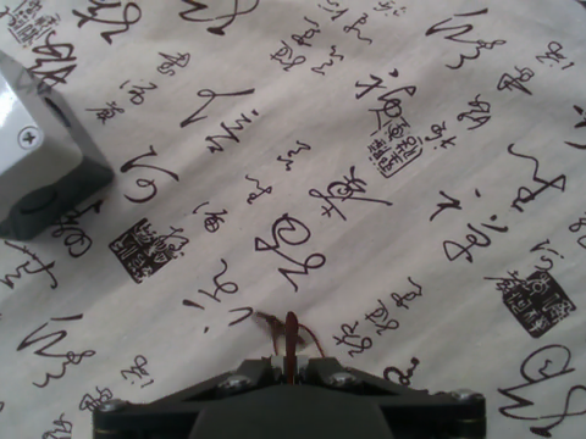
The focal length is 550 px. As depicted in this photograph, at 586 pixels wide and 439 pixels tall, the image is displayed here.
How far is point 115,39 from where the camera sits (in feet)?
1.161

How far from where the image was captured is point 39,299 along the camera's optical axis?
1.105 ft

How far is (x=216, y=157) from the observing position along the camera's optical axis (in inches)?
13.29

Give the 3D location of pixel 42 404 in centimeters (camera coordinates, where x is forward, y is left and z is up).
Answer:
(33.0, 14.8, -10.9)

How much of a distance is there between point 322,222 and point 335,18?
12.5 cm

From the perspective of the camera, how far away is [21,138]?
264 millimetres

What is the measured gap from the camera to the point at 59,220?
34.2cm

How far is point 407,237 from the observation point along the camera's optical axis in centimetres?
32.2

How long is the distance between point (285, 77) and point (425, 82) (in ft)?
0.279

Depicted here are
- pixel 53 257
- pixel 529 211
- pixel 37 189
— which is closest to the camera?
pixel 37 189

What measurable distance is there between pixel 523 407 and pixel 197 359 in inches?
7.28

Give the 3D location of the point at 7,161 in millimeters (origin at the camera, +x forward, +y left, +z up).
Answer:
(263, 135, 27)

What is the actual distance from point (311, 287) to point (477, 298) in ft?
0.311

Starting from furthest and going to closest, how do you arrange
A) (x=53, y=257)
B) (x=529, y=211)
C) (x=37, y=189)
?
(x=53, y=257) > (x=529, y=211) > (x=37, y=189)

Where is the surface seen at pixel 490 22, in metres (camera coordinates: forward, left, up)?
(0.332, -0.119, 0.119)

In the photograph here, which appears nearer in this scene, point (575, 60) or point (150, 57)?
point (575, 60)

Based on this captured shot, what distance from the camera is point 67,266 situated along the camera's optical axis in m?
0.338

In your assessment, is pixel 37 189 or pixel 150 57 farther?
pixel 150 57

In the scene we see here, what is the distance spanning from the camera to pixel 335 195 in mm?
329

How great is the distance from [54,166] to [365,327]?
7.47 inches

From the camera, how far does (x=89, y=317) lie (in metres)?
0.333
